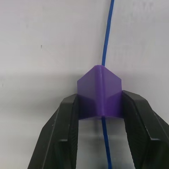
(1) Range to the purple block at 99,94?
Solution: ~7.7 centimeters
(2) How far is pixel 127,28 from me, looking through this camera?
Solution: ~11.1 centimeters
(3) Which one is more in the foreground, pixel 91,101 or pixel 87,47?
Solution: pixel 91,101
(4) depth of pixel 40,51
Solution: ~12.3 centimeters
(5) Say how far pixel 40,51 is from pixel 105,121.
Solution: ~8.1 centimeters
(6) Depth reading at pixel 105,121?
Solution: ~9.8 centimeters
